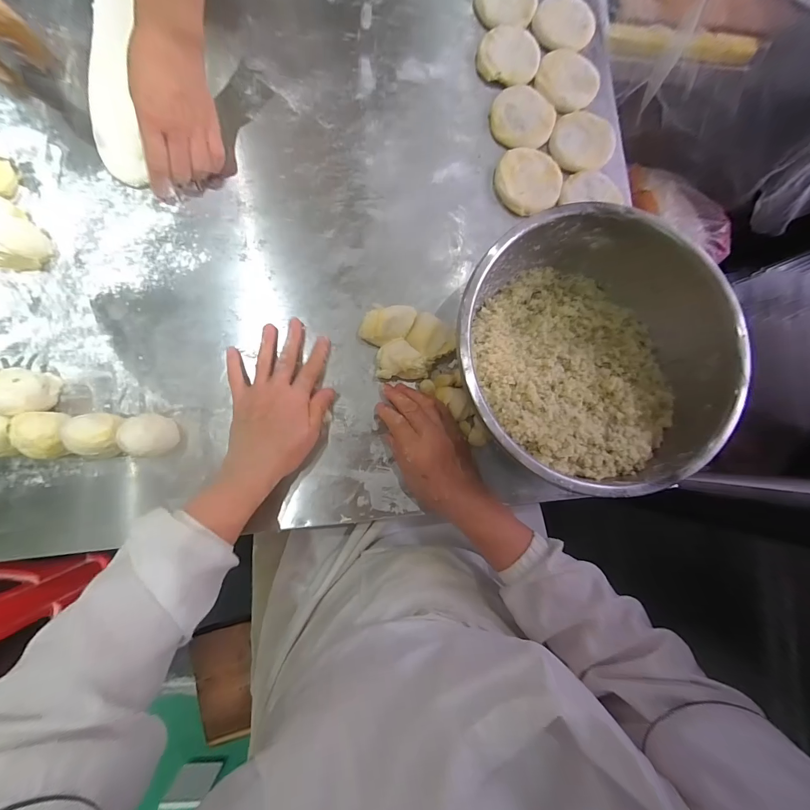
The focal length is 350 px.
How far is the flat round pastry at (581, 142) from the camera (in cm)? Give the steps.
Opposite edges: (548, 142), (616, 142)
Real span ≈ 9.3 cm
Apparent span = 616 - 548 = 68 px
Depth = focal length × real span / apparent span = 350 × 9.3 / 68 = 47.9 cm
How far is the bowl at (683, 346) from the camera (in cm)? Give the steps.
Opposite edges: (458, 350), (749, 350)
Real span ≈ 32.7 cm
Apparent span = 749 - 458 = 291 px
Depth = focal length × real span / apparent span = 350 × 32.7 / 291 = 39.3 cm
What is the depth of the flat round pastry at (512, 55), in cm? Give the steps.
Opposite edges: (476, 55), (541, 55)
Real span ≈ 9.0 cm
Apparent span = 541 - 476 = 65 px
Depth = focal length × real span / apparent span = 350 × 9.0 / 65 = 48.5 cm
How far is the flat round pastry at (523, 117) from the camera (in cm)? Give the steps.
Opposite edges: (489, 117), (556, 117)
Real span ≈ 9.2 cm
Apparent span = 556 - 489 = 67 px
Depth = focal length × real span / apparent span = 350 × 9.2 / 67 = 48.1 cm
